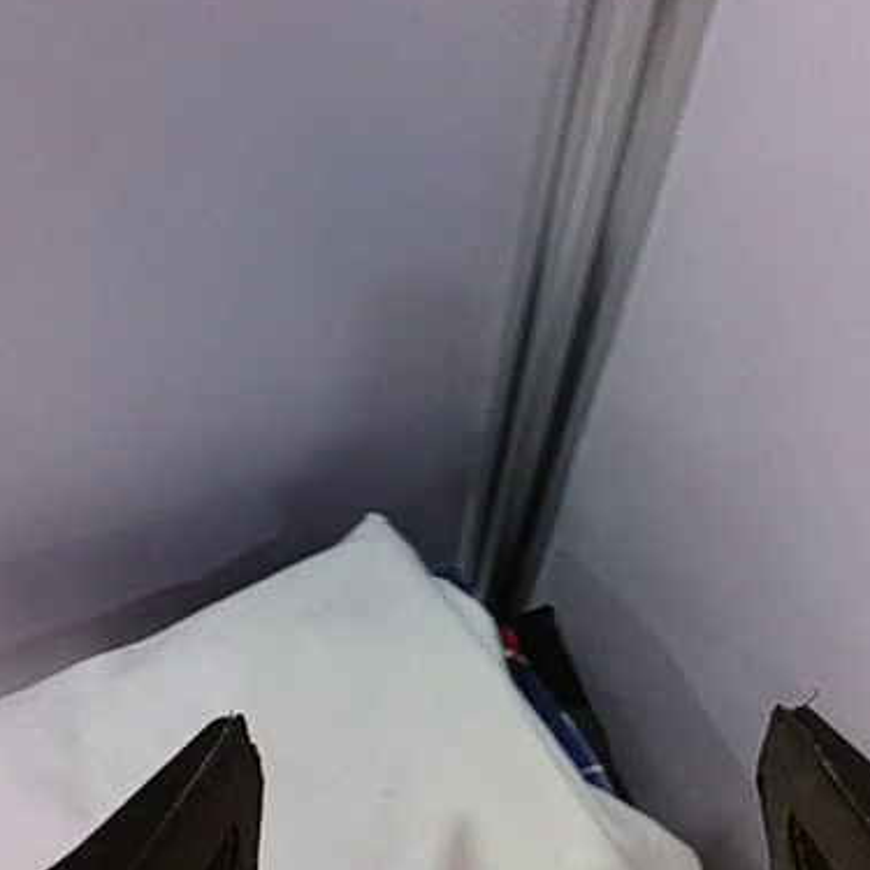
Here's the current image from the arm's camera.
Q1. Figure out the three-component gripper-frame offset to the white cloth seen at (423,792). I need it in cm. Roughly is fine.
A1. 3 cm to the left, 12 cm down, 8 cm forward

